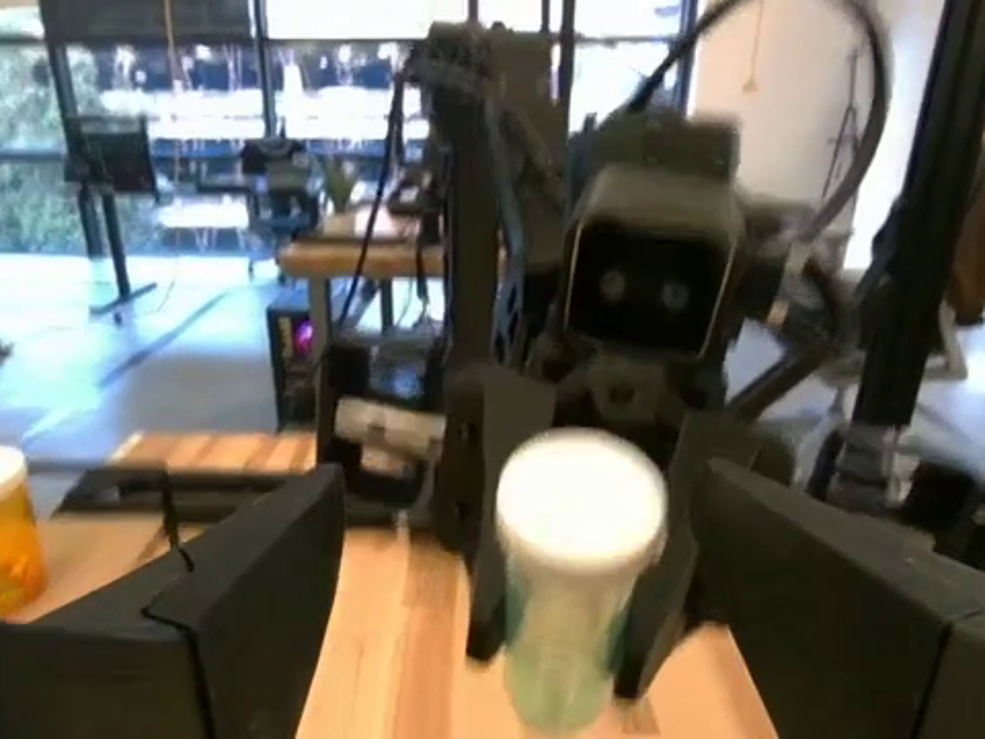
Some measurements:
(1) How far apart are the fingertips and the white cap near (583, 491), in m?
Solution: ~0.011 m
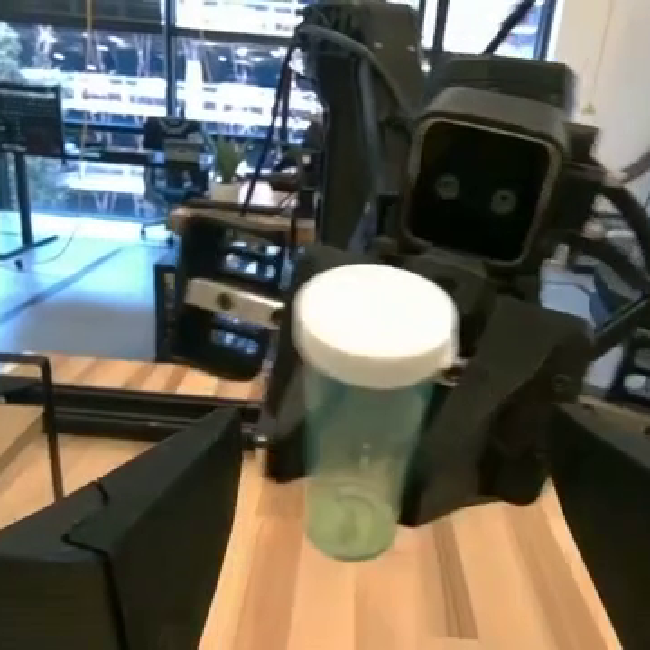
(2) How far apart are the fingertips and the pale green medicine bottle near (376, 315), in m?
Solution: ~0.025 m
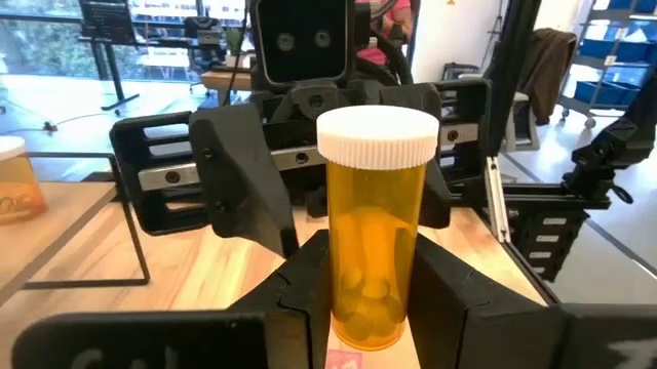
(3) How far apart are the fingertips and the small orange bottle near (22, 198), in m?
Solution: ~0.333 m
